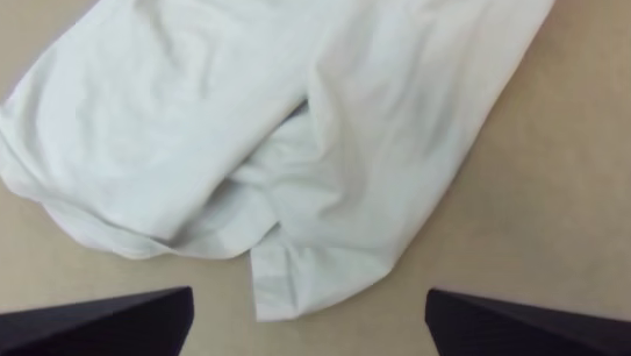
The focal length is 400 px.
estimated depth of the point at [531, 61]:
24.3 cm
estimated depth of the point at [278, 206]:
22.4 cm
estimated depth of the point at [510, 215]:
22.4 cm
